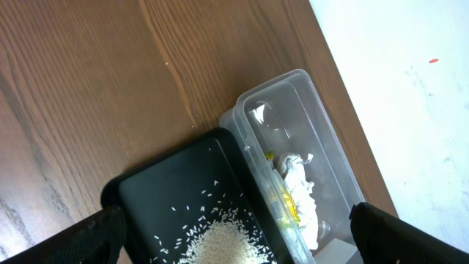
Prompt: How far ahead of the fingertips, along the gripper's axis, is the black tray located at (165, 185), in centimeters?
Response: About 19.8 cm

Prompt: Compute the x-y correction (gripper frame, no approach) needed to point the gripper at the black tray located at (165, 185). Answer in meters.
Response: Left: 0.100 m; down: 0.144 m

